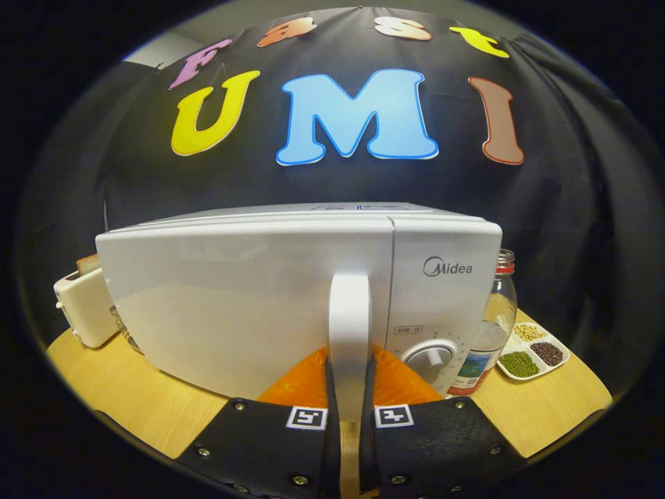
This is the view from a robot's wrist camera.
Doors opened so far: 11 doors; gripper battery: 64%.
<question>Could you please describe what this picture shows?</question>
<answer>A gripper is at the handle of a white microwave on a wooden table, with a toaster, a bottle and a divided tray nearby and colourful letters on a black curtain behind.</answer>
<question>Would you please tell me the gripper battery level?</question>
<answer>The gripper battery is at 64%.</answer>
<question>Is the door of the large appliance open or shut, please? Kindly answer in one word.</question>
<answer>Shut</answer>
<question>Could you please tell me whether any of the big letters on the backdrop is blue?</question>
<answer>Yes, the letter M is blue.</answer>
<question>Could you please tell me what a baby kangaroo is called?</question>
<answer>A joey</answer>
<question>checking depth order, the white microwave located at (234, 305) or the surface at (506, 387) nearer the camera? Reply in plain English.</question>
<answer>For the white microwave located at (234, 305) versus the surface at (506, 387), closer to the camera is the white microwave located at (234, 305).</answer>
